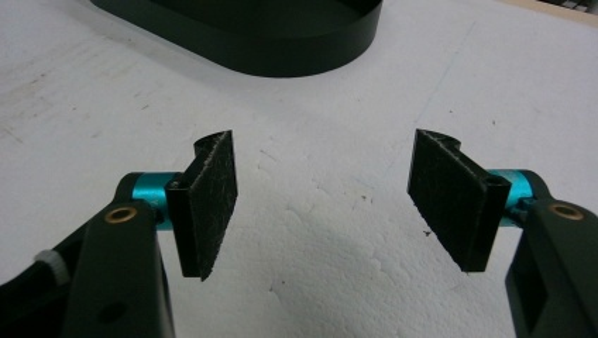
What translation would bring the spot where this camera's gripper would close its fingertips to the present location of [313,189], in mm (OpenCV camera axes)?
(-1, 4, 43)

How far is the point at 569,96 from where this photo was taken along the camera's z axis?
0.20 m

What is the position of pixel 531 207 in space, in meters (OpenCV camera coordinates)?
(0.053, 0.009, 0.069)

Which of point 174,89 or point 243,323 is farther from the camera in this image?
point 174,89

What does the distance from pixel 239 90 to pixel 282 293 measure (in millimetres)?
132

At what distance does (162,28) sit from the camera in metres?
0.23

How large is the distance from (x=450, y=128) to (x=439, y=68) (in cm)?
6.1

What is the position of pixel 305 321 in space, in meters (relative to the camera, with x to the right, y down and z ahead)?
(0.003, 0.060, 0.119)

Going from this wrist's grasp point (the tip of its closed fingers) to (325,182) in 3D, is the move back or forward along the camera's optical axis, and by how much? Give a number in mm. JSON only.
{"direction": "forward", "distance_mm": 46}

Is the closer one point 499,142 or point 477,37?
point 499,142

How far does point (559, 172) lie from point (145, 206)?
0.20 metres

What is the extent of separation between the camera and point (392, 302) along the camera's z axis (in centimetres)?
12.3

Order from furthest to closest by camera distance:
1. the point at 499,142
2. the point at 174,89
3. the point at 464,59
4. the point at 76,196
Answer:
the point at 464,59 → the point at 174,89 → the point at 499,142 → the point at 76,196

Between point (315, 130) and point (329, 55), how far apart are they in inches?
2.30

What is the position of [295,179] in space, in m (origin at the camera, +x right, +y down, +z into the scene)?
(-0.002, 0.006, 0.159)

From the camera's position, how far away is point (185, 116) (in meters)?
0.19

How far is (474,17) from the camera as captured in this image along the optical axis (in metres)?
0.26

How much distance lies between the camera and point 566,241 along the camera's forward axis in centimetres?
5.9

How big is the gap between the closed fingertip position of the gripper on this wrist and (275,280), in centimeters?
4.7

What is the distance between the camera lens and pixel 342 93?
20.0 cm

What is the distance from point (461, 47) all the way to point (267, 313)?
0.23 meters

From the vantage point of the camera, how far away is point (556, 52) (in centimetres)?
23.0

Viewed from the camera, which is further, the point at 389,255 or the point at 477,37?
the point at 477,37

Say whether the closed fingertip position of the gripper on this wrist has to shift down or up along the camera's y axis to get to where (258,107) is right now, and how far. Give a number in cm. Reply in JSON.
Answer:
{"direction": "up", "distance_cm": 4.5}

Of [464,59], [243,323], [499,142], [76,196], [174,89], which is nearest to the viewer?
[243,323]

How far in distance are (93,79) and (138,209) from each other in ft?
0.61

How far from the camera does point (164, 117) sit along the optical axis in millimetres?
186
